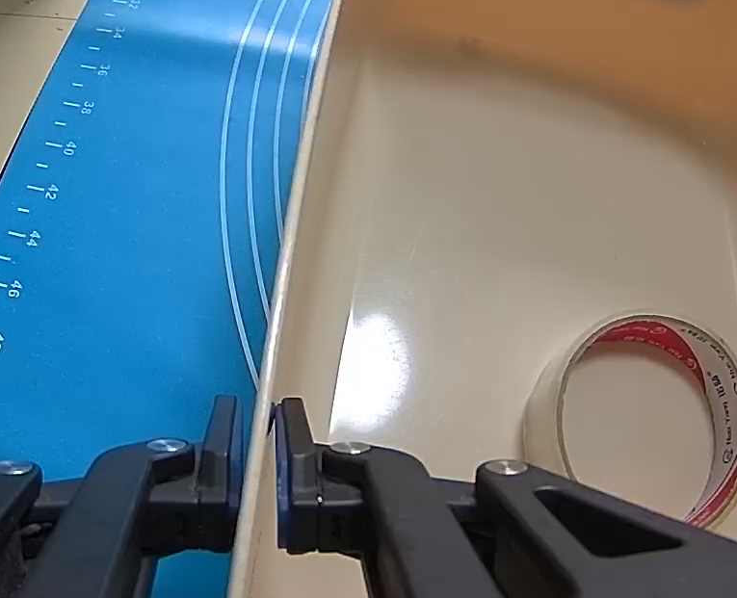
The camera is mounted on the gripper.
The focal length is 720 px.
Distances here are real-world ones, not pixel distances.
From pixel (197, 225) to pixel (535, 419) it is 5 inches.
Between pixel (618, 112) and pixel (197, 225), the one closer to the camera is pixel (197, 225).
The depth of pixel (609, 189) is 11 inches.
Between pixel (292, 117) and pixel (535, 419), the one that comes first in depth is pixel (535, 419).
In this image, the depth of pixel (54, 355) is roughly 8 inches.
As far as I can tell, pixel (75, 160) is 10 inches from the camera.
